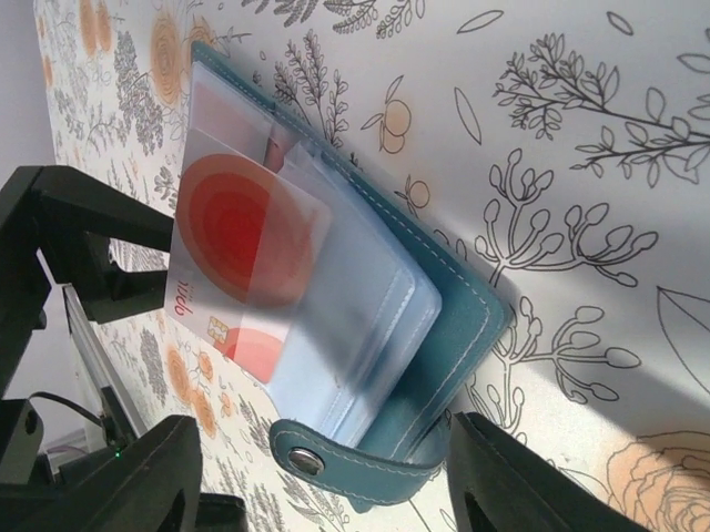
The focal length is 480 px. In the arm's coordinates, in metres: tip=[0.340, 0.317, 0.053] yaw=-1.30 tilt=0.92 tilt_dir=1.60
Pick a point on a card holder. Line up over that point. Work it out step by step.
Card holder: pixel (375, 471)
Where the gripper would land: (450, 384)
Gap right in the image ~ -0.008 m
Gap up in the image ~ -0.021 m
Image right, in the arm's axes = (cos(yaw), sin(yaw)) = (cos(-1.30), sin(-1.30)) = (0.267, -0.964)
Image up, in the arm's axes = (-sin(yaw), cos(yaw)) = (0.964, 0.267)
Move = gap right * image right + gap up * image up = -0.008 * (0.267, -0.964) + (-0.021) * (0.964, 0.267) = (-0.022, 0.002) m
Target = tip + move = (0.340, 0.317) + (-0.022, 0.002) = (0.318, 0.319) m
Distance to move = sqrt((-0.022)**2 + 0.002**2) = 0.022 m
Lined up to begin with (within 0.02 m)? 0.022 >= 0.02, so no
